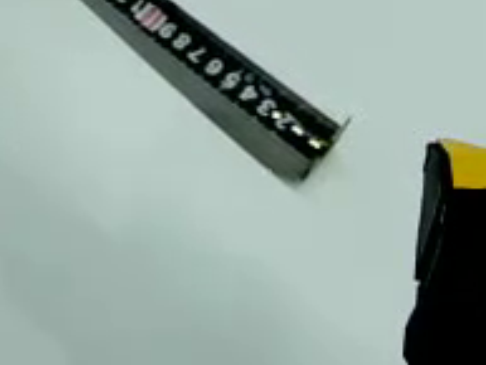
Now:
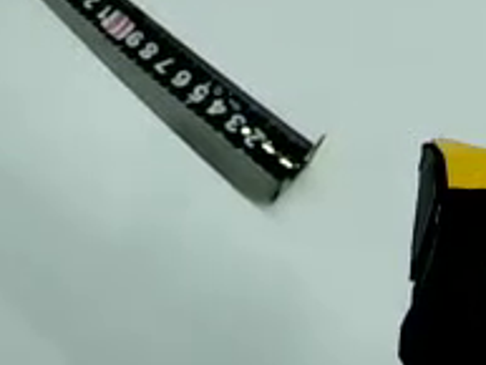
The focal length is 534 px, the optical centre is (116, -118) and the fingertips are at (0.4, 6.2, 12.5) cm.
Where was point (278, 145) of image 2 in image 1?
[307, 127]
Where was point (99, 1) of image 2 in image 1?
out of view
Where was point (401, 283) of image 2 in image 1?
[406, 282]
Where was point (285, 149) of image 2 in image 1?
[314, 131]
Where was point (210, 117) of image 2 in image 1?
[242, 102]
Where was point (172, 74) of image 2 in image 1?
[205, 62]
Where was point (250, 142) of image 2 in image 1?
[281, 124]
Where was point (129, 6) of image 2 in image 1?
out of view
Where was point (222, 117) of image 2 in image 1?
[254, 102]
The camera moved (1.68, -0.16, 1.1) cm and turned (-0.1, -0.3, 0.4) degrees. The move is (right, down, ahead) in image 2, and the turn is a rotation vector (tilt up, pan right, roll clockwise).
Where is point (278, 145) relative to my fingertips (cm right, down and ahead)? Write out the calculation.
Same point in image 1: (307, 127)
Lens distortion: too large to triangulate
Depth by eye ≈ 17.4 cm
Right of the camera ≈ 6.0 cm
Down from the camera ≈ 9.7 cm
Offset = (right, down, depth) - fingertips = (6.0, 9.7, 17.4) - (0.4, 6.2, 12.5) = (5.6, 3.5, 4.9) cm
Is that point where the fingertips would close? no
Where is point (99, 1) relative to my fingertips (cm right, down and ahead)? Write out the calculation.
Same point in image 1: out of view, so can't triangulate
Depth by eye ≈ 24.3 cm
Right of the camera = (x - centre x) · depth / focal length = (99 - 116) · 24.3 / 534 = -0.8 cm
Down from the camera = (y - centre y) · depth / focal length = (1 - (-118)) · 24.3 / 534 = 5.4 cm
Offset = (right, down, depth) - fingertips = (-0.8, 5.4, 24.3) - (0.4, 6.2, 12.5) = (-1.2, -0.8, 11.8) cm
Is that point where the fingertips would close? no
